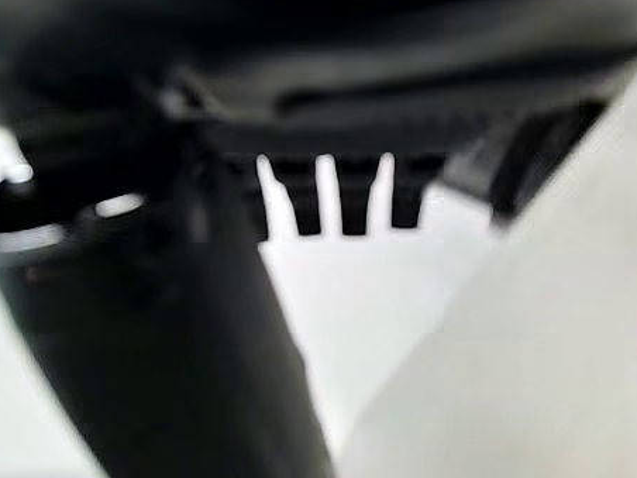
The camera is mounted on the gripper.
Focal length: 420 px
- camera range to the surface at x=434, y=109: 59 millimeters
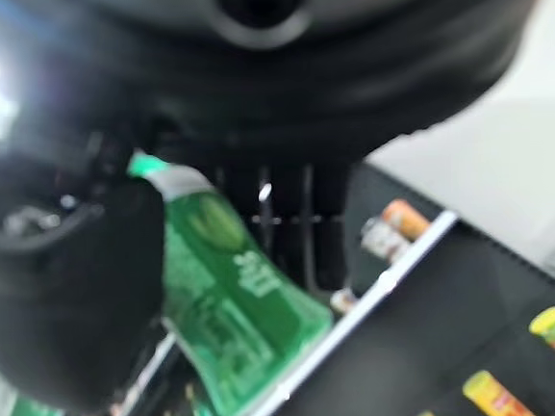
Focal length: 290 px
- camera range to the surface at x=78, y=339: 74 millimeters
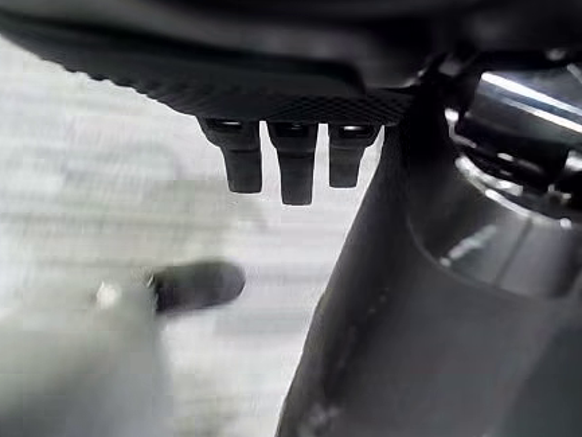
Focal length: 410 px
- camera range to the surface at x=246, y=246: 628 millimeters
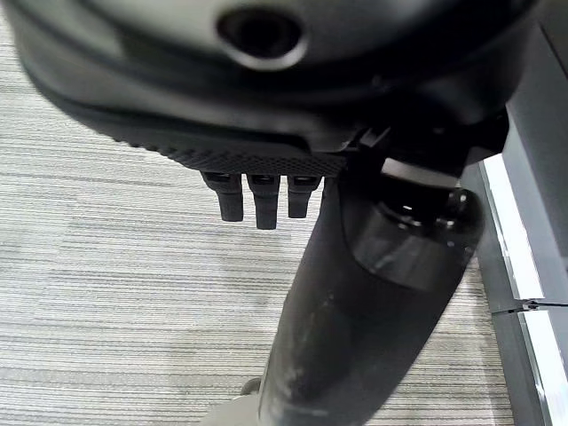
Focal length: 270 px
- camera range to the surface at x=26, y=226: 569 millimeters
